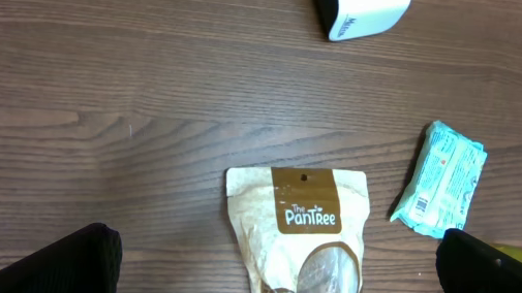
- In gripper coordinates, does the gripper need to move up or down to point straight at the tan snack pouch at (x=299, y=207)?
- down
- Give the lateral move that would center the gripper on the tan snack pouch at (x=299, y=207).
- right: 2 cm
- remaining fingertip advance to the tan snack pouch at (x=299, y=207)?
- ~18 cm
